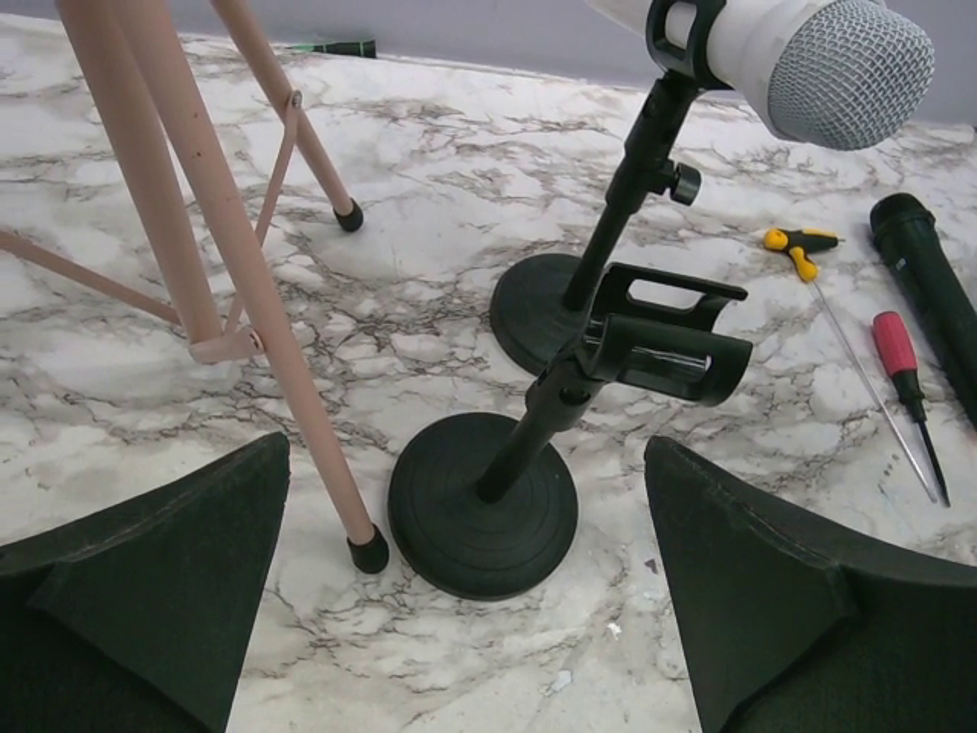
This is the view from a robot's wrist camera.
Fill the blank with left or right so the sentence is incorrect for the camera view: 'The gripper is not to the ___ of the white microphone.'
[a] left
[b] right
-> [a]
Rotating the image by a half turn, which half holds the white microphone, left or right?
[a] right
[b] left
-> [b]
